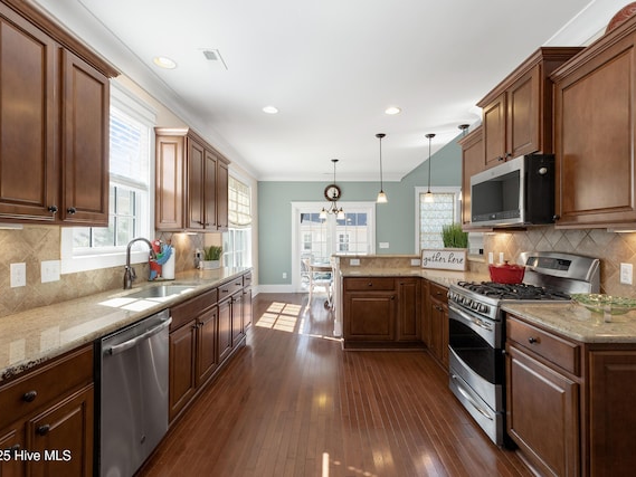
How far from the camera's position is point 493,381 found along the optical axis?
201 centimetres

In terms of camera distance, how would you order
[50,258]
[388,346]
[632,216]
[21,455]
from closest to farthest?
[21,455] < [632,216] < [50,258] < [388,346]

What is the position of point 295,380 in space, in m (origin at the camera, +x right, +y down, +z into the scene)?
(-0.20, 1.28, 2.98)

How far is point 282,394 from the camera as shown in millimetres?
2713

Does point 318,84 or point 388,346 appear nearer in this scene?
point 318,84

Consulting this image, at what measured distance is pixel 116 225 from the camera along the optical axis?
9.03 ft

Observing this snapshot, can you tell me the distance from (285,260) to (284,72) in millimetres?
5059

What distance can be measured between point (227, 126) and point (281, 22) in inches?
90.9

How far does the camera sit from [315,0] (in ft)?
6.61

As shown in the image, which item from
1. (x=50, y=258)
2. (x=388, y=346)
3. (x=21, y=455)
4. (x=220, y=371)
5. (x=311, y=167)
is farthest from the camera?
(x=311, y=167)

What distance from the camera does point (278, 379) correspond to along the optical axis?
9.86ft

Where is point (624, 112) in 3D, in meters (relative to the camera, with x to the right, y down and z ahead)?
(1.47, -0.61, 1.53)

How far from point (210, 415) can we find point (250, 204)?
4924mm

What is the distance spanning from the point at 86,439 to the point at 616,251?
289 centimetres

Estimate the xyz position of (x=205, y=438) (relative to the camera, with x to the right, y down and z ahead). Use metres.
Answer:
(-0.73, 1.29, 2.14)

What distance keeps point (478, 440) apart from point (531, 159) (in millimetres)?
1832

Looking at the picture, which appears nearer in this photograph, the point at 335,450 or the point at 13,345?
the point at 13,345

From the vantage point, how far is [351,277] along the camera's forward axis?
3.64 meters

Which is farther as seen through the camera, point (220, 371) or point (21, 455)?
point (220, 371)

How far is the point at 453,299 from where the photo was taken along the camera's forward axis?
263cm

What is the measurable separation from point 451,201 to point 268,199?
4.28m

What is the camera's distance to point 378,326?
3.63 meters

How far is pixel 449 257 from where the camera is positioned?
3787 millimetres
